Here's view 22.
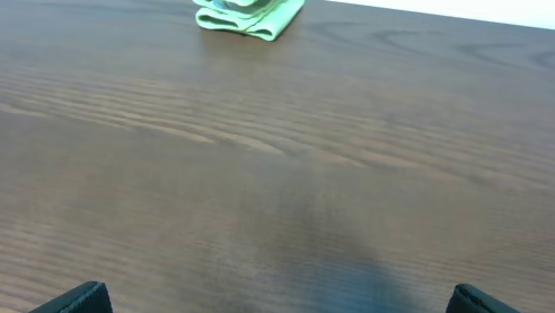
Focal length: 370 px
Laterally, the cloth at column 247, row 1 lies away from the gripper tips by 33 millimeters left.
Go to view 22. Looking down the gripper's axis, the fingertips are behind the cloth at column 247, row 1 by 410 millimeters.
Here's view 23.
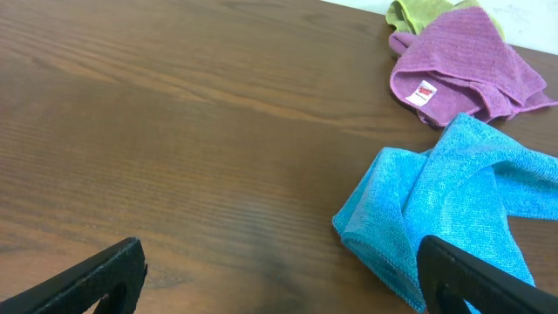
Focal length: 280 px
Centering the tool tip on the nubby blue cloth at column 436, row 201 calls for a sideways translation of 119 millimeters right.
